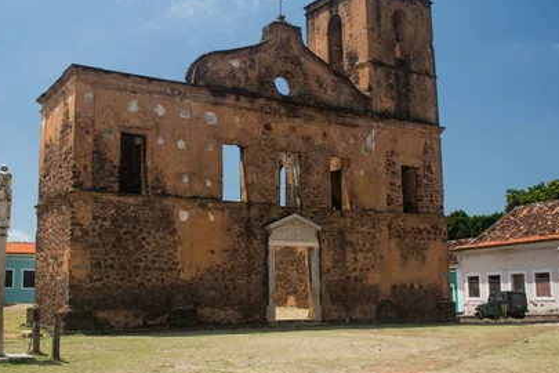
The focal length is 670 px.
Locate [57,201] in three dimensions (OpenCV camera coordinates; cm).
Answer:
(-554, 36, 1642)

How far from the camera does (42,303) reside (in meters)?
17.0

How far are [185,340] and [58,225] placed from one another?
16.2 ft

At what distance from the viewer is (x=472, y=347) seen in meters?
11.8

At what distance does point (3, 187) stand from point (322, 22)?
15.9 m

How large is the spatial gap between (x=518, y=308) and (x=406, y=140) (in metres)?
8.46

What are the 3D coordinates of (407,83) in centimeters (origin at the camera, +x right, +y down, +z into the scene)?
(424, -341, 2234)

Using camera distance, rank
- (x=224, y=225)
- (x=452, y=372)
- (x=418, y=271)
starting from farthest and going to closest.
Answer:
1. (x=418, y=271)
2. (x=224, y=225)
3. (x=452, y=372)

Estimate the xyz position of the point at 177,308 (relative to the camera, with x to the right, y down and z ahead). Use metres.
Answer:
(-2.55, 3.04, 16.62)

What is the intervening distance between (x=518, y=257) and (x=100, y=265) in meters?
20.4

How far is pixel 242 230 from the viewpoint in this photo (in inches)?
708

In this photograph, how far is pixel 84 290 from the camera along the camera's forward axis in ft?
50.2

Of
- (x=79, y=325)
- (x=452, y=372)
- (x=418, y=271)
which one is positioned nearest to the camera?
(x=452, y=372)

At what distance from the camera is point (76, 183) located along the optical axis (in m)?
15.7

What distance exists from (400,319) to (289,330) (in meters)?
5.37

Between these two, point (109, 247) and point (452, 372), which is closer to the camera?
point (452, 372)

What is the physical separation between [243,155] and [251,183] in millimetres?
802

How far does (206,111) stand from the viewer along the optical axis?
17.9 m

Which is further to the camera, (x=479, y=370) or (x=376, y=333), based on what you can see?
(x=376, y=333)

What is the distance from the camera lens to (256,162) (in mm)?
18623

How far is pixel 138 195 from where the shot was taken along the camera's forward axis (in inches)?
647

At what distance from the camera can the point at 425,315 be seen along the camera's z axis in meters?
21.3

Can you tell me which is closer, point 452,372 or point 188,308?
point 452,372
